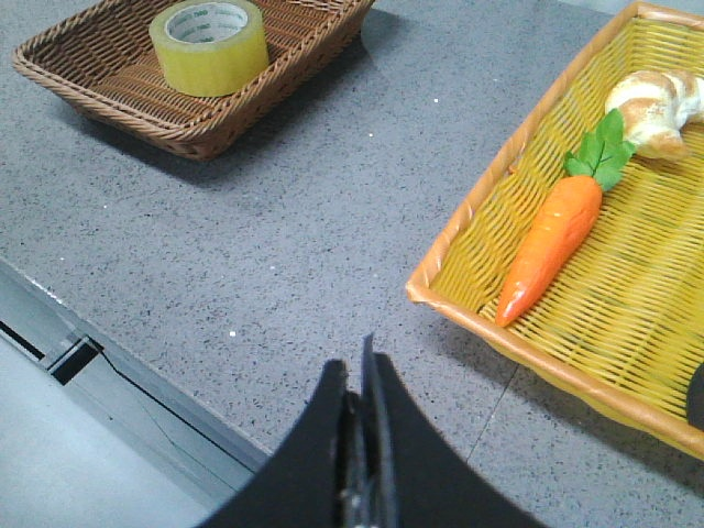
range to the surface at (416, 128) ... 52.1 cm
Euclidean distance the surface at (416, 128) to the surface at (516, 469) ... 32.1 cm
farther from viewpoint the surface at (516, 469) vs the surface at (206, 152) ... The surface at (206, 152)
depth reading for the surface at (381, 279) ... 40.8 cm
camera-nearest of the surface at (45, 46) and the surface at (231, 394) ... The surface at (231, 394)
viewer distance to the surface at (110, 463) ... 125.1 cm
